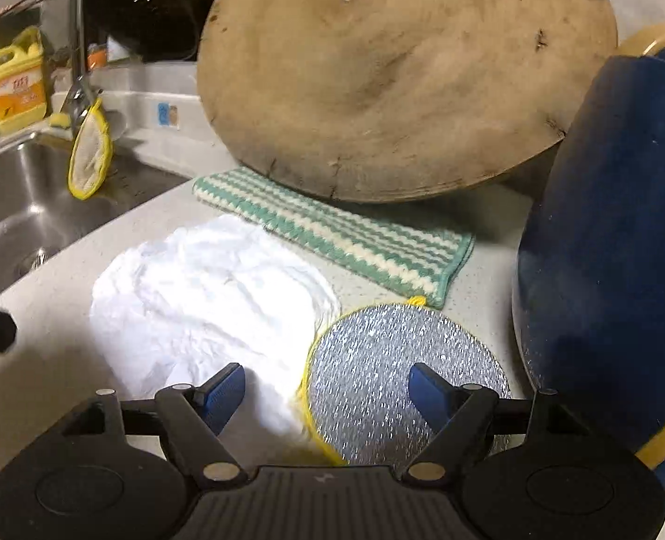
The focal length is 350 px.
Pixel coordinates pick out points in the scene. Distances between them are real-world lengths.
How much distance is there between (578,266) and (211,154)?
394 millimetres

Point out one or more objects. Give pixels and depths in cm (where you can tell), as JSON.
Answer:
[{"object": "blue rice cooker", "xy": [615, 260], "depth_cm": 9.2}, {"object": "yellow detergent bottle", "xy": [20, 83]}]

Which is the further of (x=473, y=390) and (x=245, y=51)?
(x=245, y=51)

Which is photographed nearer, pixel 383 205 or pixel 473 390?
pixel 473 390

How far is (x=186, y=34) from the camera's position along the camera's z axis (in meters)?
0.357

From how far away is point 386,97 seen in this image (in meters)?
0.228

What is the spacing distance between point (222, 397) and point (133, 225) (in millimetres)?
214

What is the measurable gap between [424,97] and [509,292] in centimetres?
15.6

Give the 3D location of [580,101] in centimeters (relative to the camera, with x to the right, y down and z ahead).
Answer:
(15.5, -10.8, 15.8)

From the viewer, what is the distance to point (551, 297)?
0.424 ft

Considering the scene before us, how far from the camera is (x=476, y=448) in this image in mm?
64

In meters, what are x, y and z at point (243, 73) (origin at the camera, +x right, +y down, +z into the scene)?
(-0.085, -0.191, 0.291)

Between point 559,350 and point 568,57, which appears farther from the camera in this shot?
point 568,57

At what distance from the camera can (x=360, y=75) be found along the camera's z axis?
0.234 metres

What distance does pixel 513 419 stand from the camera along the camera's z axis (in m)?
0.080

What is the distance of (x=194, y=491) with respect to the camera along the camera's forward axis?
1.95 inches

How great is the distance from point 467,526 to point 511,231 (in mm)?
307

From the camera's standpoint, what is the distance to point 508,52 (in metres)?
0.175
